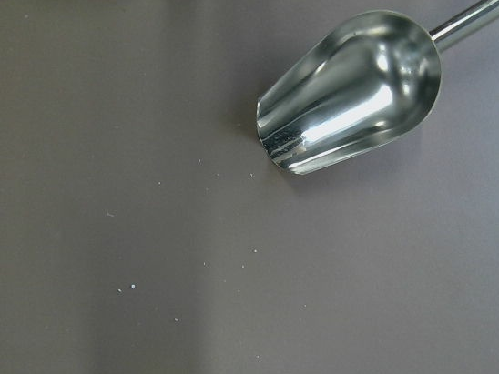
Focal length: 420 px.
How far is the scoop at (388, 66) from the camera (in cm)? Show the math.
Real size ≈ 9.4 cm
Edges: (348, 19), (428, 113)
Apparent size = sqrt((428 - 348)^2 + (113 - 19)^2) = 123 px
Depth = focal length * real size / apparent size = 420 * 9.4 / 123 = 32.1 cm
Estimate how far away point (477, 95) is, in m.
0.365
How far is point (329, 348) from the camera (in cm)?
35.3
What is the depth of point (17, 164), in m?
0.337
